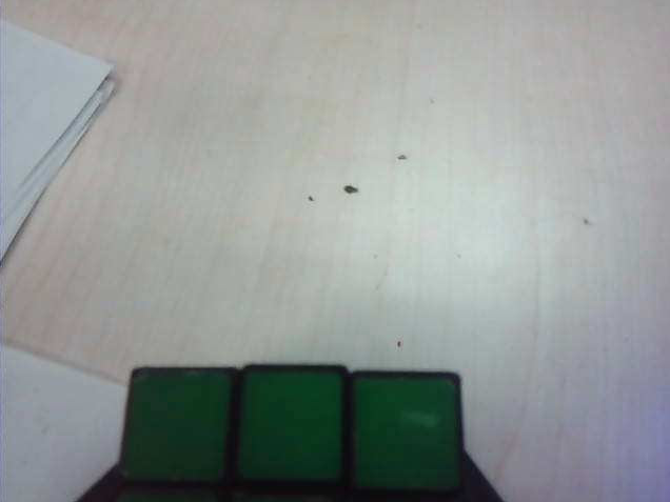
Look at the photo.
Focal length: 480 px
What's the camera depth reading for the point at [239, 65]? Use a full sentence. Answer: Relative to the camera, the point at [239, 65] sits at a depth of 188 mm.
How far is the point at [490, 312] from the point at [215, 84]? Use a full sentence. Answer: The real-world distance between the point at [490, 312] and the point at [215, 84] is approximately 131 mm.
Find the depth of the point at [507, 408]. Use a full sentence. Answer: The estimated depth of the point at [507, 408] from the camera is 149 mm.
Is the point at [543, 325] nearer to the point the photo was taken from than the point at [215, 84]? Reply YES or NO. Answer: YES
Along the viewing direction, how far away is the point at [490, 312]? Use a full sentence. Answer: In camera coordinates, the point at [490, 312] has a depth of 159 mm.
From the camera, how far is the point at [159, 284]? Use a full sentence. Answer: The point at [159, 284] is at a depth of 156 mm.
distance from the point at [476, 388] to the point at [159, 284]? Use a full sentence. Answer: The 3D distance between the point at [476, 388] and the point at [159, 284] comes to 106 mm.
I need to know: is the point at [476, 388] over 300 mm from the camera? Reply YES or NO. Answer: NO
